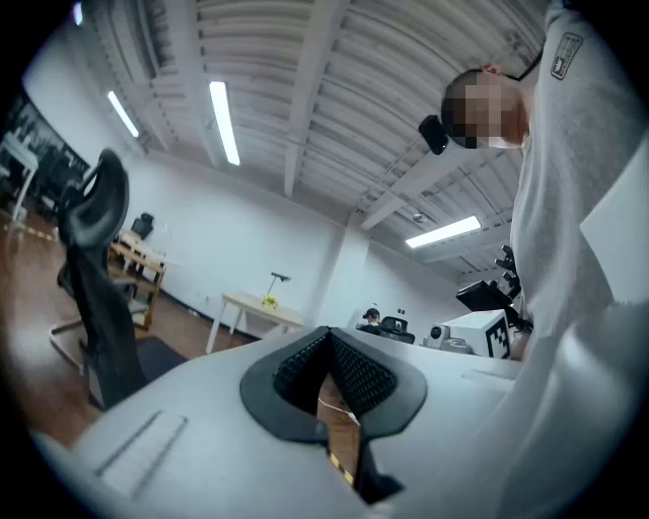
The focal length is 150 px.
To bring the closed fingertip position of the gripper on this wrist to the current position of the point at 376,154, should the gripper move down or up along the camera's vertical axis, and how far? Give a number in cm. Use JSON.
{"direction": "up", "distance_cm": 135.5}

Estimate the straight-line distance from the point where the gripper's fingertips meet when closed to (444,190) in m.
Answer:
2.504

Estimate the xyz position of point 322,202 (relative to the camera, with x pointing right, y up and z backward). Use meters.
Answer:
(-0.050, 1.062, -2.917)

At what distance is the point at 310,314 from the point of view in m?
2.589

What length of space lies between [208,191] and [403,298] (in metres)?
4.602

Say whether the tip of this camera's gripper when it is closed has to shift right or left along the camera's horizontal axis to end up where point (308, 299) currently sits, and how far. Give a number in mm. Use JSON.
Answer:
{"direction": "left", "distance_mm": 303}

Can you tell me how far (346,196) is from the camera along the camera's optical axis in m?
2.688

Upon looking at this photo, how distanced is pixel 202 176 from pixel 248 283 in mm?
2417

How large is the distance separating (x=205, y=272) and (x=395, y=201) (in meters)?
3.208

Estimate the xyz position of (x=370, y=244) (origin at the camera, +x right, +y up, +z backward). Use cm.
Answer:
(93.5, 23.3, -309.5)

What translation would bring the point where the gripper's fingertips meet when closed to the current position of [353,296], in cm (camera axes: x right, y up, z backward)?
(47.7, -65.3, -247.9)

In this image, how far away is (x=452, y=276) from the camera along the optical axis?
11.848 ft

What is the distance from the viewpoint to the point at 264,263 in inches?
99.52

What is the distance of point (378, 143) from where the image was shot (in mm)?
1539

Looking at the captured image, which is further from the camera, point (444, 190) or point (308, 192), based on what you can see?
point (308, 192)

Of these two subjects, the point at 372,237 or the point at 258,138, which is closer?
the point at 258,138

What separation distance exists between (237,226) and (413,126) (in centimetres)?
293.2

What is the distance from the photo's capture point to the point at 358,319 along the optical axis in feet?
8.657

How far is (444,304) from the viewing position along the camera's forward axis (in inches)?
132.49

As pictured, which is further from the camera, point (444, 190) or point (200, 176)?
point (200, 176)

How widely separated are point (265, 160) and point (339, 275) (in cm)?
246.6

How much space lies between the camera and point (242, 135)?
1.939m

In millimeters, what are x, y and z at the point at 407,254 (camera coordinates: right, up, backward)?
(1857, 24, -3245)

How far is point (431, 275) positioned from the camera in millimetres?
3397

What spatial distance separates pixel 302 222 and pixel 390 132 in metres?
1.999
